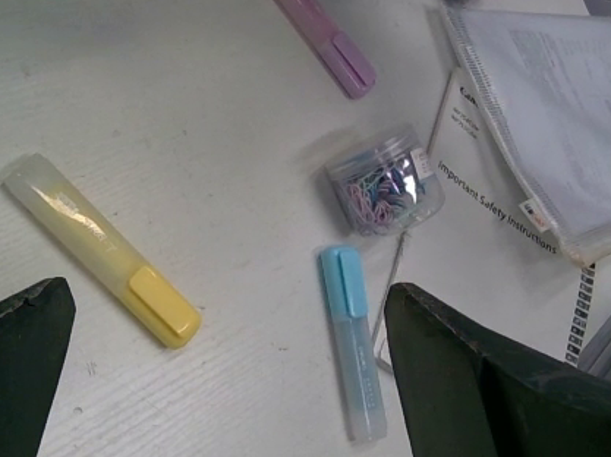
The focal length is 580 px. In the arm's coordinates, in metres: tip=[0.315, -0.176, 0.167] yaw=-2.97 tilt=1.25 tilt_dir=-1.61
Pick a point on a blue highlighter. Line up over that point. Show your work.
Blue highlighter: at (349, 342)
Where the gripper would land: (71, 345)
Error right in the picture ≈ 0.160 m
Error up in the picture ≈ 0.011 m
Picture right, in the arm's axes = (cos(yaw), sin(yaw)) = (cos(-2.97), sin(-2.97)) = (-0.985, -0.171)
Picture up, in the arm's axes = (-sin(yaw), cos(yaw)) = (0.171, -0.985)
Move = error right * picture right + error up * picture up = 0.160 * (-0.985, -0.171) + 0.011 * (0.171, -0.985) = (-0.156, -0.038) m
New position = tip + move = (0.315, -0.176) + (-0.156, -0.038) = (0.159, -0.214) m
Length of the move = sqrt((-0.156)^2 + (-0.038)^2) = 0.161 m
Lined up to begin with (within 0.02 m)? 0.161 >= 0.02, so no
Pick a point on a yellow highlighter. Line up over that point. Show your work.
Yellow highlighter: at (100, 248)
Where the gripper would land: (71, 345)
Error right in the picture ≈ 0.005 m
Error up in the picture ≈ 0.045 m
Picture right, in the arm's axes = (cos(yaw), sin(yaw)) = (cos(-2.97), sin(-2.97)) = (-0.985, -0.171)
Picture up, in the arm's axes = (-sin(yaw), cos(yaw)) = (0.171, -0.985)
Move = error right * picture right + error up * picture up = 0.005 * (-0.985, -0.171) + 0.045 * (0.171, -0.985) = (0.003, -0.045) m
New position = tip + move = (0.315, -0.176) + (0.003, -0.045) = (0.318, -0.221) m
Length of the move = sqrt(0.003^2 + (-0.045)^2) = 0.045 m
Lined up to begin with (within 0.02 m)? 0.045 >= 0.02, so no
